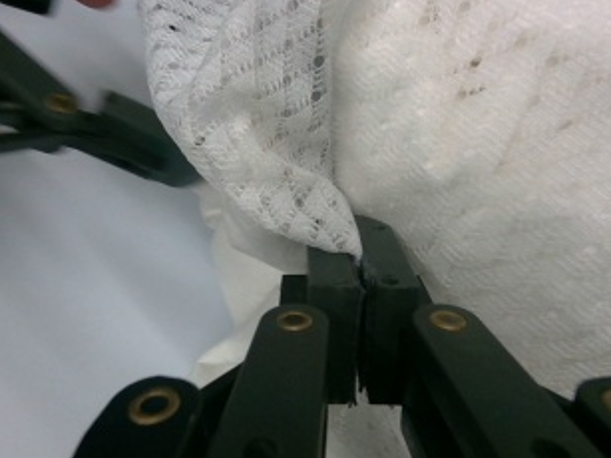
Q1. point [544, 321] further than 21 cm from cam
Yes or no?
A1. no

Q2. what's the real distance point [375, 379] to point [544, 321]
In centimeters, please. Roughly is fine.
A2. About 4 cm.

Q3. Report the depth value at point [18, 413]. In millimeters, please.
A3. Looks like 174 mm.

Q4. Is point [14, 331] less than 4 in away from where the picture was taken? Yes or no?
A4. no

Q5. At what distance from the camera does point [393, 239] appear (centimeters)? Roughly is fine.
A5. I'd estimate 10 cm.

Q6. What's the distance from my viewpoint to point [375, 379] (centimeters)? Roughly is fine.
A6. Somewhere near 8 cm.

